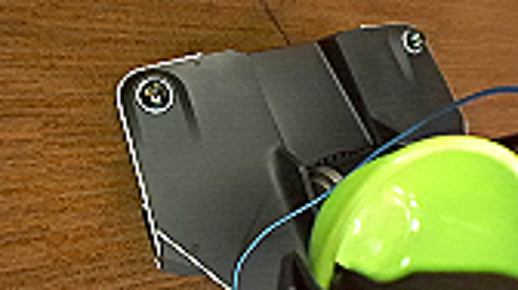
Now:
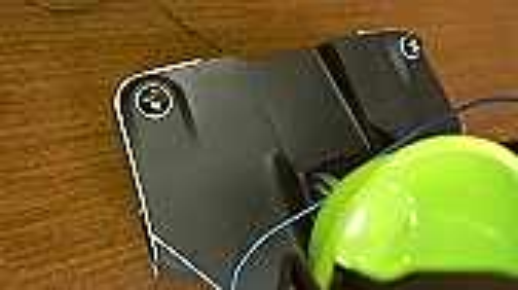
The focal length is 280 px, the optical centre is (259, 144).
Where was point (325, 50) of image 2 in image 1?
[327, 45]
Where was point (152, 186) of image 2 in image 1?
[154, 184]
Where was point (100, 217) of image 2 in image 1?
[101, 212]
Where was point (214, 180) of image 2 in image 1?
[215, 174]
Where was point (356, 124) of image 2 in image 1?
[357, 118]
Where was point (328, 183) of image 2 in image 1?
[330, 177]
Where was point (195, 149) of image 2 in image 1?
[196, 143]
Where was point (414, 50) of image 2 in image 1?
[417, 44]
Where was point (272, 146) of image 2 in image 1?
[273, 140]
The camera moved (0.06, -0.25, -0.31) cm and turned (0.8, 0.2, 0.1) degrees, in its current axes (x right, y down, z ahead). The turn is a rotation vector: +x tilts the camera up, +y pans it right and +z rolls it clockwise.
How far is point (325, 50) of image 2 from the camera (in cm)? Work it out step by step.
Match in image 1: (327, 45)
Lens distortion: small
Without the rotation = (327, 45) rotated by (-0.8, -0.2, -0.1) degrees = (325, 49)
Parallax in y = 49 − 50 = -1 px, too small to triangulate
Depth ≈ 58.3 cm
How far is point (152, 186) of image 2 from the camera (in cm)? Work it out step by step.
Match in image 1: (154, 184)
Lens distortion: small
Without the rotation = (154, 184) rotated by (-0.8, -0.2, -0.1) degrees = (153, 188)
Parallax in y = 188 − 186 = 2 px, too small to triangulate
Depth ≈ 40.7 cm
